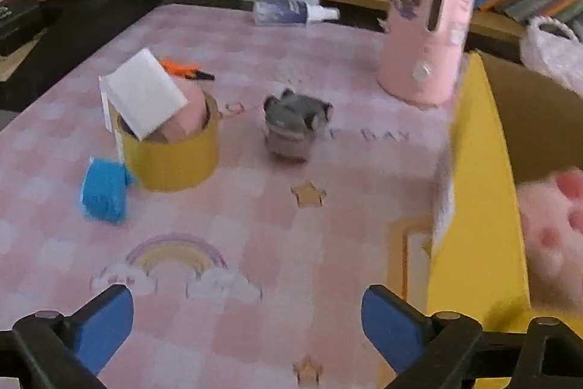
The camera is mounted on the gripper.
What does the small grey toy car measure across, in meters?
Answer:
0.042 metres
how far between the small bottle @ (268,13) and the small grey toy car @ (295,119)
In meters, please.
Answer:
0.299 metres
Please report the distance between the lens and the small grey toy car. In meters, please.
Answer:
0.334 metres
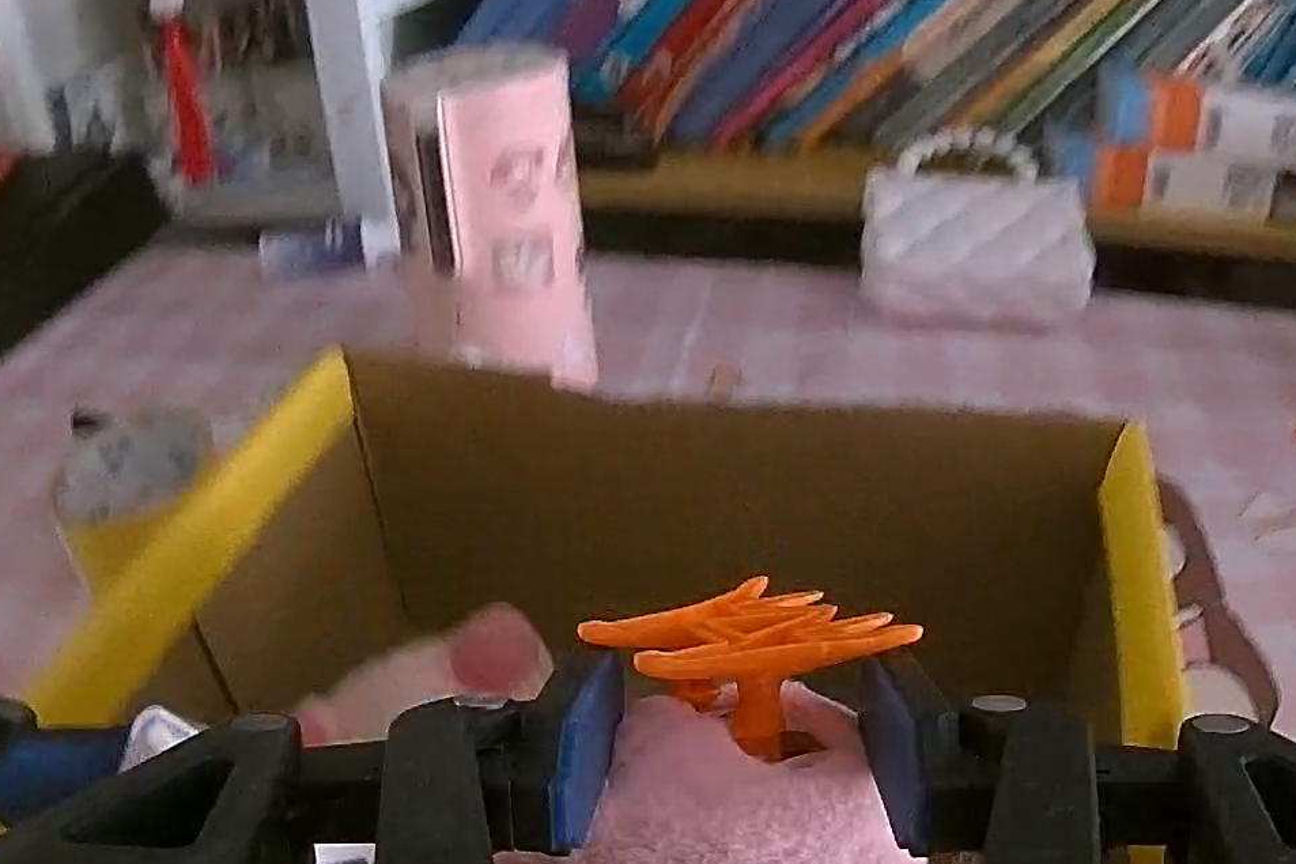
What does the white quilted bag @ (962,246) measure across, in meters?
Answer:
0.123 metres
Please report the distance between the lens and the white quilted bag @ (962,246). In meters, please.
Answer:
0.518 metres
